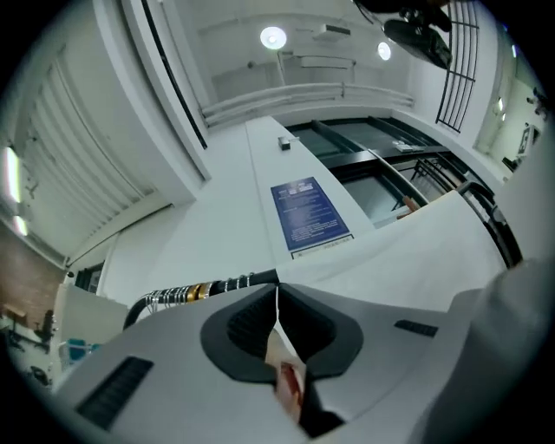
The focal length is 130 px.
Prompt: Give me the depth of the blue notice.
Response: Roughly 25.8 inches from the viewpoint.

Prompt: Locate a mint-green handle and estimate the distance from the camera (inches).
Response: I don't see the mint-green handle anywhere in the frame.

